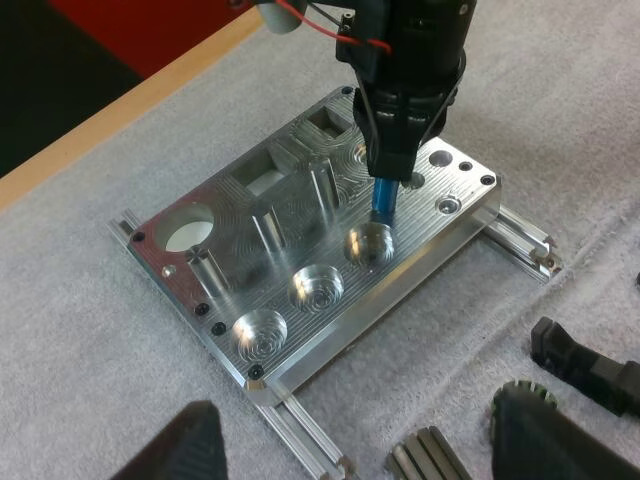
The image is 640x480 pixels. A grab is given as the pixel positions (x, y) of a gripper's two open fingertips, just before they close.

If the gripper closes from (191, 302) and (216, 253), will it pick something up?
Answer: Yes

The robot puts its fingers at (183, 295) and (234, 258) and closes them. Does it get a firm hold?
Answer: Yes

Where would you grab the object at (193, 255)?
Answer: [[194, 300], [225, 259]]

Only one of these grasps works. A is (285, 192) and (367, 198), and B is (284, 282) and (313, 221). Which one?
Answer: A

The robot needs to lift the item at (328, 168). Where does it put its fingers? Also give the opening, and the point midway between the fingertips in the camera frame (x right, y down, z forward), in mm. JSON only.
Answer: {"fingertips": [[310, 206], [340, 178]], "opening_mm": 33, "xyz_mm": [-5, -44, 450]}

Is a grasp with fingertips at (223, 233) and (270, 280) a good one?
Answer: No

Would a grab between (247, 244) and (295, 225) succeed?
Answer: Yes

